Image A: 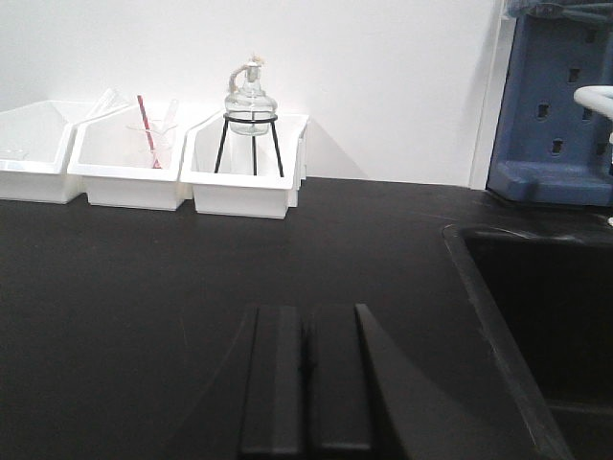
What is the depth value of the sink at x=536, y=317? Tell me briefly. It's 0.707 meters away.
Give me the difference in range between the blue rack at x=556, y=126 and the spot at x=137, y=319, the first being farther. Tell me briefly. Estimated 0.359 meters.
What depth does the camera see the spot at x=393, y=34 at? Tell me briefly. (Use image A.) 0.789 meters or so.
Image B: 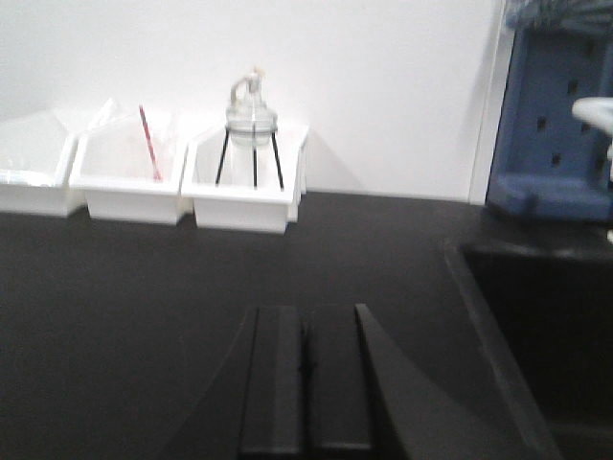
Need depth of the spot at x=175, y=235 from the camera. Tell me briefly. The depth is 0.656 meters.
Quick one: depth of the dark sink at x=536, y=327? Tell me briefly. The depth is 0.704 meters.
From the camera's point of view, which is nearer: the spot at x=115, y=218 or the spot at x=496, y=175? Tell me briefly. The closer one is the spot at x=115, y=218.
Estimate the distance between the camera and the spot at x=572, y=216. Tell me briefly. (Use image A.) It's roughly 0.760 meters from the lens.
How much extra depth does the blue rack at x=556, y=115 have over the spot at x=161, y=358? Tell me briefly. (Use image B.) 0.382 meters behind.
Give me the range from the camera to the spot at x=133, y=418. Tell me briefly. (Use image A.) Roughly 0.349 meters.
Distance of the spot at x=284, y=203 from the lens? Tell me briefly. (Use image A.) I'd estimate 0.678 meters.
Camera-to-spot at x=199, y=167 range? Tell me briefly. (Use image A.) It's 0.693 meters away.
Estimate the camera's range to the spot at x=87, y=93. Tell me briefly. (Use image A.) I'd estimate 0.837 meters.
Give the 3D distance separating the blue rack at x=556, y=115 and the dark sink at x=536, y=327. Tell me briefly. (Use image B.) Just about 0.358 meters.
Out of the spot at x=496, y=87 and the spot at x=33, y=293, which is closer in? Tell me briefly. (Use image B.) That's the spot at x=33, y=293.
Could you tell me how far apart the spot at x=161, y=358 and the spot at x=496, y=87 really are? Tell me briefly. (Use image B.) That's roughly 0.688 meters.
